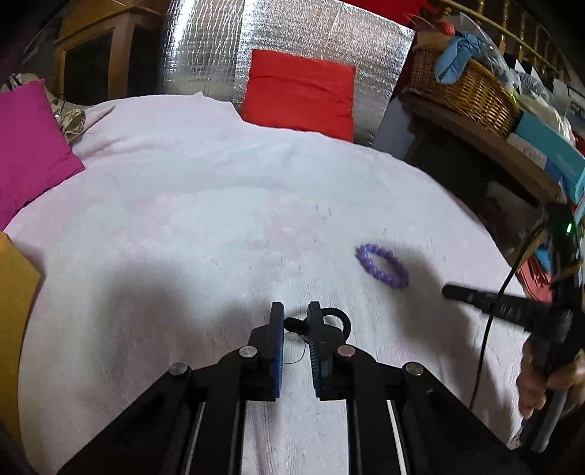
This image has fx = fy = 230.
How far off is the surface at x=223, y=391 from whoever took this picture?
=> 5.6 cm
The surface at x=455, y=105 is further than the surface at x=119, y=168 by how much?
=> 16.6 cm
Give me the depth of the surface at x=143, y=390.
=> 10.2 cm
